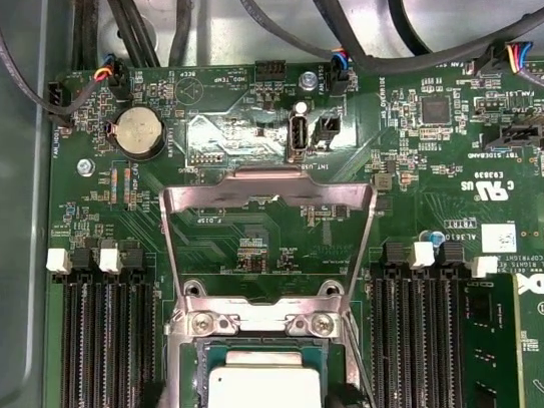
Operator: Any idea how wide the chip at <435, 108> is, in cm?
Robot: 1.1 centimetres
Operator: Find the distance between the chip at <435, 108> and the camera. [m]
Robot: 0.161 metres
